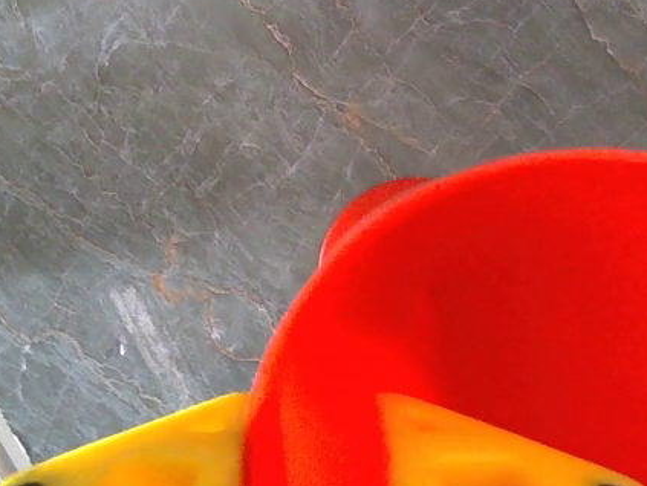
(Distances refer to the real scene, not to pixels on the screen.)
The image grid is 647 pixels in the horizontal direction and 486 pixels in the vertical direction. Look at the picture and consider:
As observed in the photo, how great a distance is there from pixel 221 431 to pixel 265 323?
0.540 feet

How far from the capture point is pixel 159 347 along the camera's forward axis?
245 millimetres

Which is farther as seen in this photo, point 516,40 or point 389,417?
point 516,40

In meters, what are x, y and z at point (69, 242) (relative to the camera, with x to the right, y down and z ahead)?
(-0.103, 0.000, 0.243)

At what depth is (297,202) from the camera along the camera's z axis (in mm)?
237

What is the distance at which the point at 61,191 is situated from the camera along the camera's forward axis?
0.241m

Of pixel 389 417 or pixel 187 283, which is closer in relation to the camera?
pixel 389 417

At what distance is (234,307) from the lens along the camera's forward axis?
24.2 centimetres

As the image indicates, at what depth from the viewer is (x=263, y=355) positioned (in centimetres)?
24.4

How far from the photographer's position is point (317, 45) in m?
0.231

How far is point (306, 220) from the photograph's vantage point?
23.7 cm

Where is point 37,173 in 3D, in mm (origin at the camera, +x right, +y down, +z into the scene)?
(-117, -28, 240)

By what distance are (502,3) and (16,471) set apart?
0.902ft

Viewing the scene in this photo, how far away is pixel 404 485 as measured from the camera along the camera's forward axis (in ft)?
0.221

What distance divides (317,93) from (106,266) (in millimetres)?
110

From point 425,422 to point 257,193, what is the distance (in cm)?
16.7
